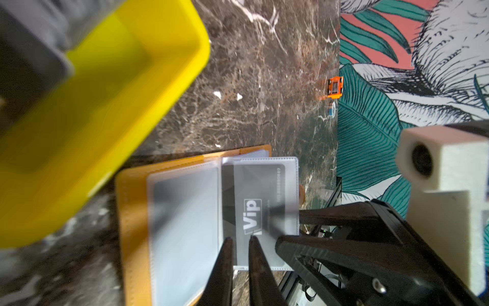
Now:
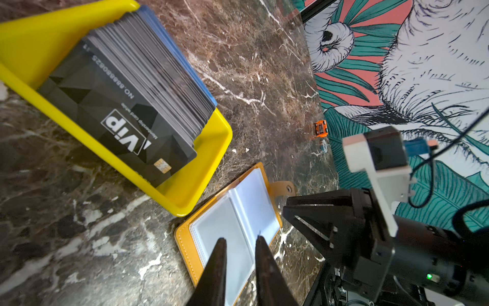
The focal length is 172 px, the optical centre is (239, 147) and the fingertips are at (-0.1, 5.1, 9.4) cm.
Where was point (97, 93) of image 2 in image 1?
out of view
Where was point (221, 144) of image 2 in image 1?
[184, 66]
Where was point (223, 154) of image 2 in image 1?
[188, 86]
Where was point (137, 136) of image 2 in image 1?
out of view
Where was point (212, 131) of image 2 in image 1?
[172, 39]
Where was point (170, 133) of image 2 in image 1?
out of view
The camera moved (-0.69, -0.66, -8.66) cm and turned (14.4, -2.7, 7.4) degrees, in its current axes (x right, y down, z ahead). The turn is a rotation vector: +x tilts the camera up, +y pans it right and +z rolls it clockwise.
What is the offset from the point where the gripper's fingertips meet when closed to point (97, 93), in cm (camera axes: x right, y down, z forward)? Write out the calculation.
Same point in image 1: out of view, so can't triangulate
Depth by eye ~ 10.8 cm
Right of the camera ~ -9.0 cm
Down from the camera ~ -3.2 cm
Offset = (right, down, depth) - fingertips = (-9.0, -3.2, 10.8) - (-0.1, 5.1, 9.4) = (-8.9, -8.3, 1.4) cm
If I closed now, would that point be between the fingertips? no
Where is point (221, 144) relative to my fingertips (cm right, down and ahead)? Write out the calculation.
Same point in image 1: (184, 66)
Lens distortion: small
With the camera's turn undone = (184, 66) rotated by (-14.4, 2.7, -7.4) degrees = (190, 121)
Parallax in x = 190 - 221 = -31 px
Pixels from centre = 190 - 239 = -49 px
Depth = (focal length * move right - pixels from centre * move ahead) / parallax = (172 * (-0.69) - (-49) * (-8.66)) / (-31) = (-118.68 - 424.34) / (-31) = -543.02 / (-31) = 17.5 cm
Right of the camera = (x - centre x) * depth / focal length = (221 - 239) * 17.5 / 172 = -1.8 cm
Down from the camera = (y - centre y) * depth / focal length = (144 - 147) * 17.5 / 172 = -0.3 cm
Offset = (right, down, depth) - fingertips = (-1.8, -0.3, 17.5) - (-0.1, 5.1, 9.4) = (-1.7, -5.4, 8.1) cm
If I closed now, would that point be between the fingertips? no
